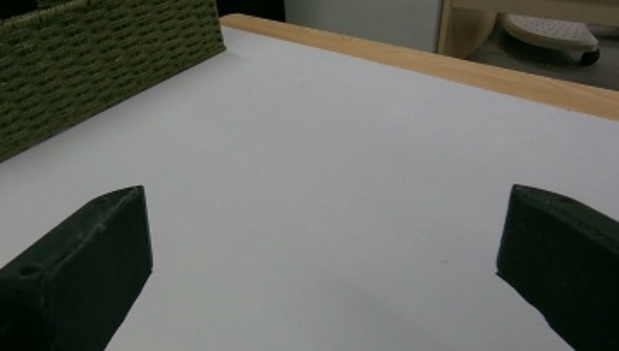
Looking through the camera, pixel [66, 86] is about 396 mm away.
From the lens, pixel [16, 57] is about 353 mm away.
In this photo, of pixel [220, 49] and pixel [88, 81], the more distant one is pixel [220, 49].
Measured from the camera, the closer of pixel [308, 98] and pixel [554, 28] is pixel [308, 98].
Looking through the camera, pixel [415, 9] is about 1459 mm away.
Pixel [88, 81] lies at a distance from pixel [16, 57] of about 71 mm.
